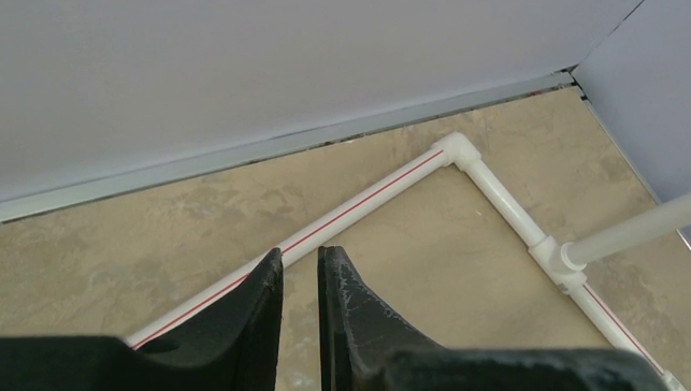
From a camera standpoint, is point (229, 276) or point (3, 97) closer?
point (3, 97)

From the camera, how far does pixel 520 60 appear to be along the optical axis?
67.6 centimetres

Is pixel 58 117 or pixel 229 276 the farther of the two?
pixel 229 276

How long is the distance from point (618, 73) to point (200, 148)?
0.649 meters

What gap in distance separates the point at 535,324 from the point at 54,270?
1.683 feet

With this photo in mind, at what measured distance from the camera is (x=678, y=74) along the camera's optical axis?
0.656 meters

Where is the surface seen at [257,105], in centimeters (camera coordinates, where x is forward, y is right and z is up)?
(49.4, -9.5, 9.7)

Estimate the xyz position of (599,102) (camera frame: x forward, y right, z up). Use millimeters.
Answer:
(757, 415, 153)

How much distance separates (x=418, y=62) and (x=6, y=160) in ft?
1.448

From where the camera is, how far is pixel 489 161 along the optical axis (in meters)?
0.627

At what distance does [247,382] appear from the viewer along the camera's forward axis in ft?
0.232

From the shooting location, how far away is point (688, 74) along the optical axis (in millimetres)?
645

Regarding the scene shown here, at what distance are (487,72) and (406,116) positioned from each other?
14.3cm

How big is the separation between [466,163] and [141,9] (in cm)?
40.9

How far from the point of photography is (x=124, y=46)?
13.62 inches

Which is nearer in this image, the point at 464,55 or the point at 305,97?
the point at 305,97

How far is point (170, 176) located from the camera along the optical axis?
50.5 cm

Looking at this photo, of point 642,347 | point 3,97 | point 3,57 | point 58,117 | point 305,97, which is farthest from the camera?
point 642,347

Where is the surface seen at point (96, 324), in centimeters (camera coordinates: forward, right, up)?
(42.3, -23.1, -12.0)

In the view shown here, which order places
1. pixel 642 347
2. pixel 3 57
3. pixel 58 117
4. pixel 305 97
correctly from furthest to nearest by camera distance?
pixel 642 347 > pixel 305 97 > pixel 58 117 > pixel 3 57

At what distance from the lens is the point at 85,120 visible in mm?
404

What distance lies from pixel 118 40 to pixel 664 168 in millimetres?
750

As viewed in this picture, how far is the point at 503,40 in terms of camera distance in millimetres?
594
